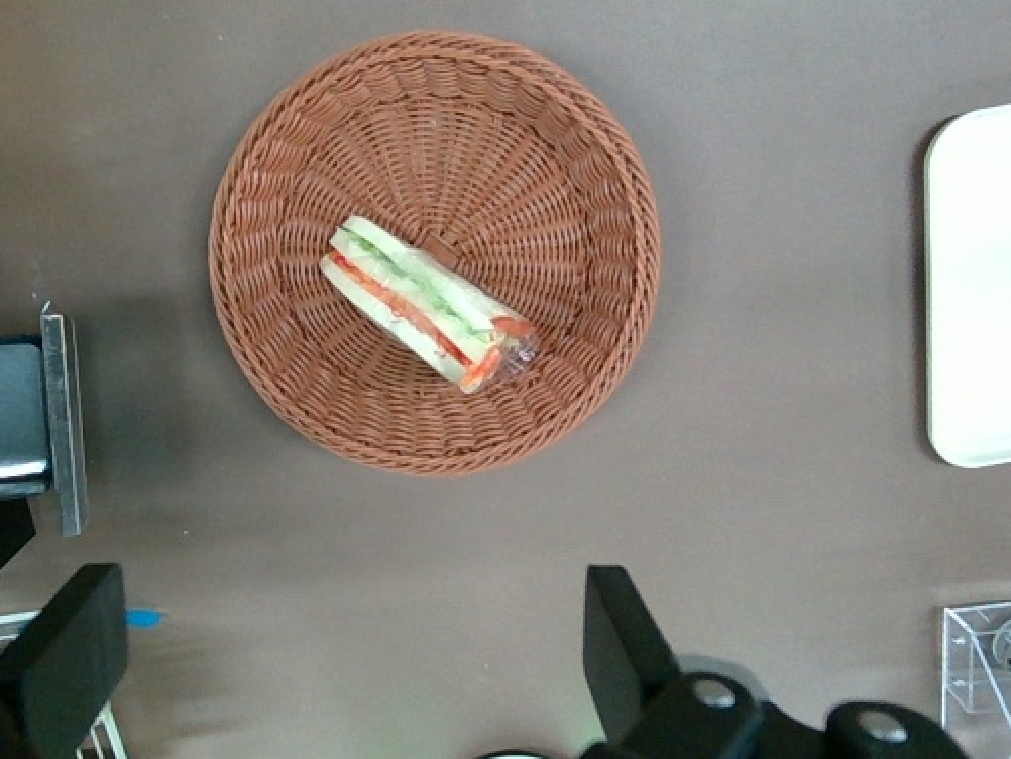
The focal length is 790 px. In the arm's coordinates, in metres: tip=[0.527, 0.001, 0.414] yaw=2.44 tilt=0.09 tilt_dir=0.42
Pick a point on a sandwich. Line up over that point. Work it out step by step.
Sandwich: at (428, 301)
Going straight down, the gripper lands at: (416, 281)
Error right in the image ≈ 0.008 m
Error up in the image ≈ -0.011 m
Image right, in the arm's axes = (cos(yaw), sin(yaw)) = (cos(2.44), sin(2.44)) = (-0.764, 0.645)
Image up, in the arm's axes = (-sin(yaw), cos(yaw)) = (-0.645, -0.764)
Move = error right * image right + error up * image up = 0.008 * (-0.764, 0.645) + (-0.011) * (-0.645, -0.764) = (0.001, 0.014) m
New position = tip + move = (0.527, 0.001) + (0.001, 0.014) = (0.528, 0.015) m
Distance to move = sqrt(0.001^2 + 0.014^2) = 0.014 m
Lined up before moving (within 0.02 m)? 0.014 < 0.02, so yes
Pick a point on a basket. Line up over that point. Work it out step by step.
Basket: at (432, 93)
Going straight down, the gripper lands at: (416, 281)
Error right in the image ≈ 0.010 m
Error up in the image ≈ 0.114 m
Image right, in the arm's axes = (cos(yaw), sin(yaw)) = (cos(2.44), sin(2.44)) = (-0.764, 0.645)
Image up, in the arm's axes = (-sin(yaw), cos(yaw)) = (-0.645, -0.764)
Move = error right * image right + error up * image up = 0.010 * (-0.764, 0.645) + 0.114 * (-0.645, -0.764) = (-0.081, -0.081) m
New position = tip + move = (0.527, 0.001) + (-0.081, -0.081) = (0.446, -0.080) m
Distance to move = sqrt((-0.081)^2 + (-0.081)^2) = 0.115 m
Lined up before moving (within 0.02 m)? 0.115 >= 0.02, so no
